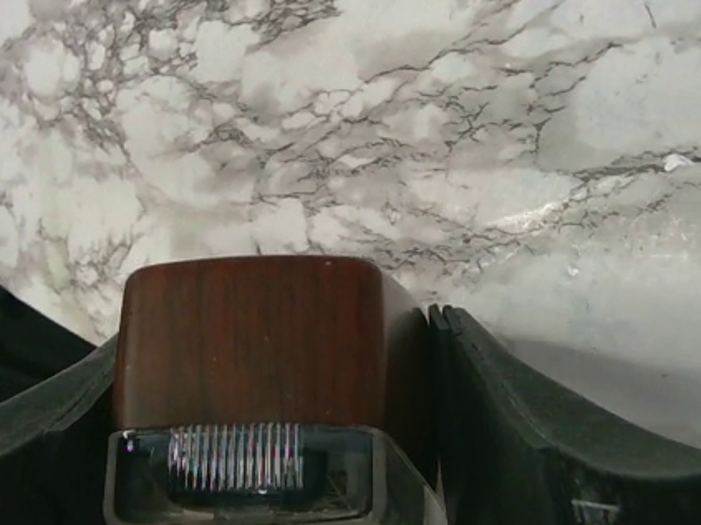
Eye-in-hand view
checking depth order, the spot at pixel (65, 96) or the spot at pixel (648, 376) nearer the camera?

the spot at pixel (648, 376)

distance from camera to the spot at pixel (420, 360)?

122 mm

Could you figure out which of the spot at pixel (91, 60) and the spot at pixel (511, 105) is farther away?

the spot at pixel (91, 60)

